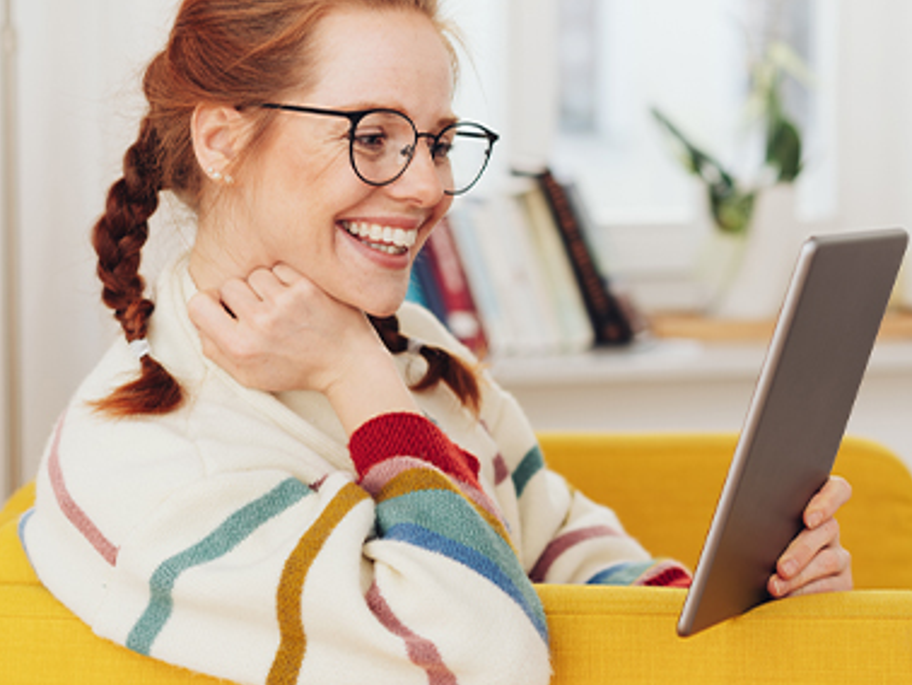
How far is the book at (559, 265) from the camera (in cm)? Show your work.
Endpoints: (531, 180), (580, 350)
Real size: about 26.0 cm
Apparent size = sqrt((580 - 531)^2 + (350 - 180)^2) = 177 px
Focal length: about 1430 px
Distance from the camera = focal length * real size / apparent size = 1430 * 26.0 / 177 = 210.1 cm
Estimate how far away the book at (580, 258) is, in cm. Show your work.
Endpoints: (538, 174), (618, 345)
Real size: about 27.8 cm
Apparent size = sqrt((618 - 538)^2 + (345 - 174)^2) = 189 px
Distance from the camera = focal length * real size / apparent size = 1430 * 27.8 / 189 = 210.3 cm
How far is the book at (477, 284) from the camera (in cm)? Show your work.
Endpoints: (460, 201), (502, 352)
Real size: about 22.5 cm
Apparent size = sqrt((502 - 460)^2 + (352 - 201)^2) = 157 px
Distance from the camera = focal length * real size / apparent size = 1430 * 22.5 / 157 = 204.9 cm
